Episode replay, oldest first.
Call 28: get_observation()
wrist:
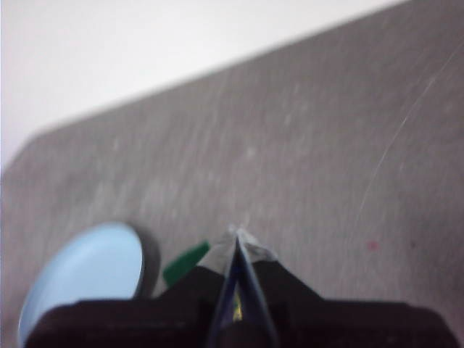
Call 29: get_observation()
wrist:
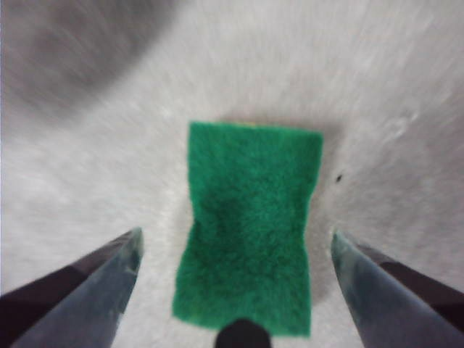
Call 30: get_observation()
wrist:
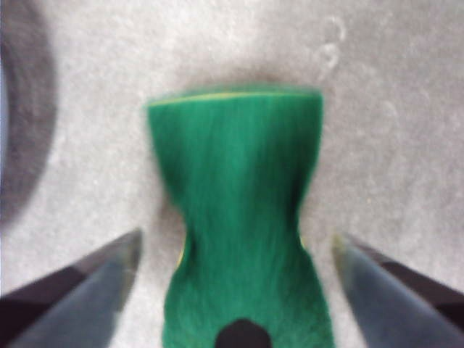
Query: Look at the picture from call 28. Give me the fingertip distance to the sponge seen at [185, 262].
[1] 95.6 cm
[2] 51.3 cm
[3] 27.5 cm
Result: [3] 27.5 cm
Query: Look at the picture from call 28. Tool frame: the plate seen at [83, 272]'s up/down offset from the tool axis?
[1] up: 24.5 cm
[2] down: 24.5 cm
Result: [2] down: 24.5 cm
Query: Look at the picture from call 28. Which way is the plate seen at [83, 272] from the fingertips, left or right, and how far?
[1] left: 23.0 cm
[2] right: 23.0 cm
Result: [1] left: 23.0 cm
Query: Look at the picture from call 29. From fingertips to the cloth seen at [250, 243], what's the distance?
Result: 3.0 cm.
